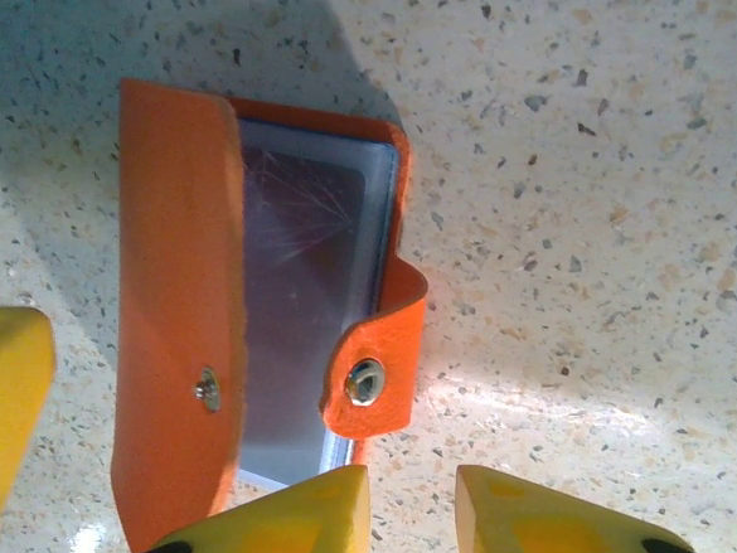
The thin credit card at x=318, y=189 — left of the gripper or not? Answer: Yes
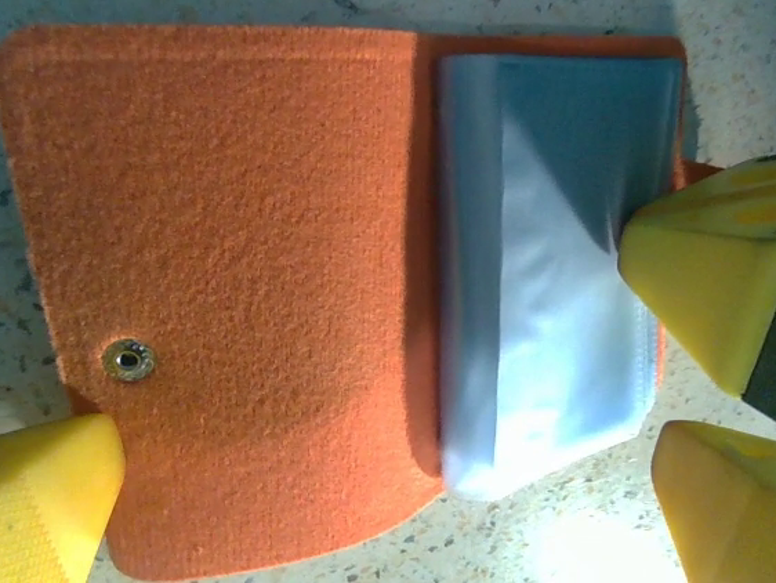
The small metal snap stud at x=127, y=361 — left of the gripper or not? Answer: Yes
